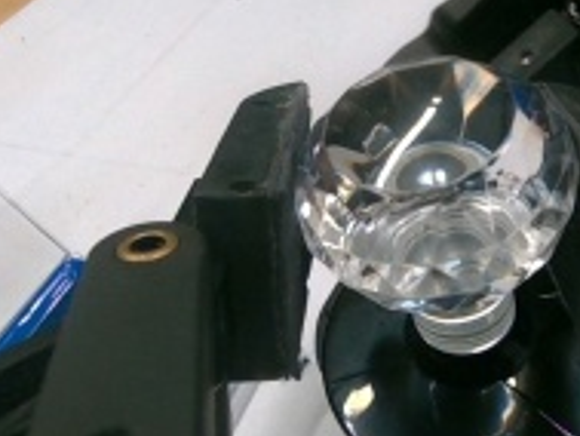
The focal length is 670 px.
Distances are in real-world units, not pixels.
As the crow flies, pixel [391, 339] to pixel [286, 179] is 1.9 in.
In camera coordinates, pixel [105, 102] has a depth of 14.9 in.
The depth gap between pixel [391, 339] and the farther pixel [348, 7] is 10.6 in.
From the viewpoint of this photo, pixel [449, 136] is 3.4 in away.
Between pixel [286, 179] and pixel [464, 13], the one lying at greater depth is pixel [464, 13].
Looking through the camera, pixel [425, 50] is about 5.9 in away.
